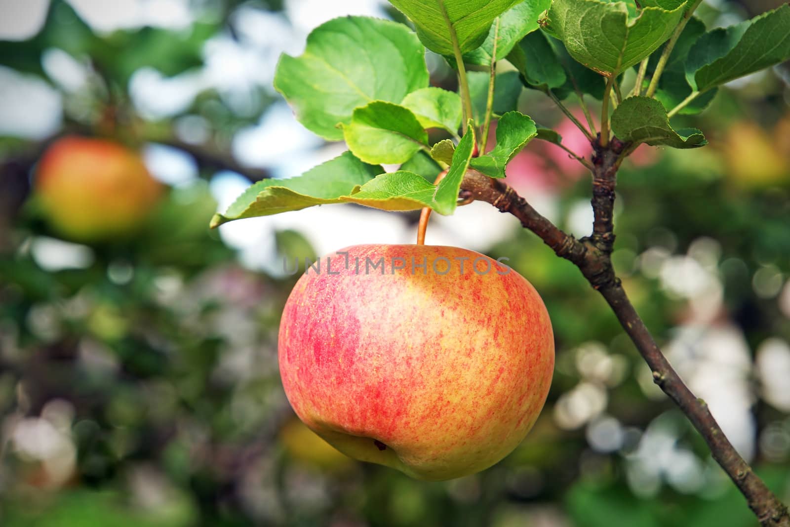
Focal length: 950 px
<question>How far off is the apple stem from whoever took this picture? Give it in centimeters.</question>
<answer>30.4</answer>
<question>Seen from the camera, which is farther off, pixel (643, 37) or the blurred apple at (95, 189)?</question>
<answer>blurred apple at (95, 189)</answer>
<question>Give me the range from the camera to the apple at (415, 356). Give it in centimeters.</question>
<answer>26.4</answer>
<question>Tell me how far into the scene pixel (410, 79) sits, measured from the camera. Give it in centimeters.</question>
<answer>30.2</answer>
<question>please estimate depth for pixel (44, 297)
Give it in centimeters.</question>
<answer>50.3</answer>
<question>What's the length of the vector from the apple at (415, 356) to pixel (643, 37)? Give it in centimeters.</question>
<answer>10.4</answer>
